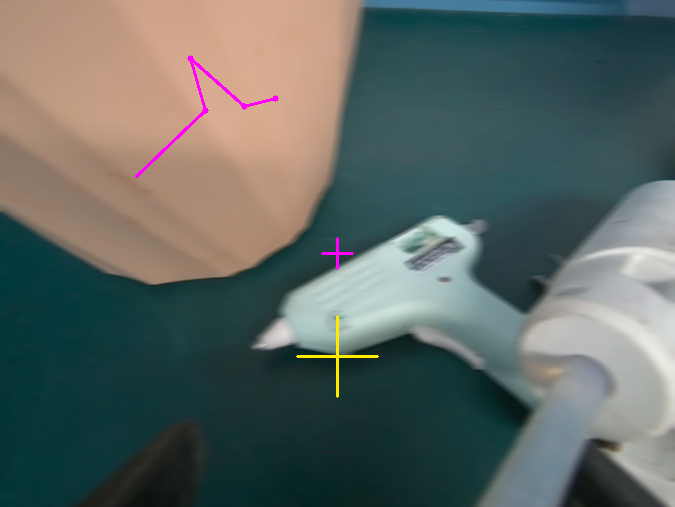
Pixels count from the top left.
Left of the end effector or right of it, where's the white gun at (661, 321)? right
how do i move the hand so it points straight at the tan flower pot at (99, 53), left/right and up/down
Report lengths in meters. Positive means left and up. (+0.05, +0.09)
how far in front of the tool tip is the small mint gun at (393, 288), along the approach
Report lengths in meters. 0.06
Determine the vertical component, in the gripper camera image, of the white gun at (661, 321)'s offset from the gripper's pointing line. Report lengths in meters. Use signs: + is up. +0.03
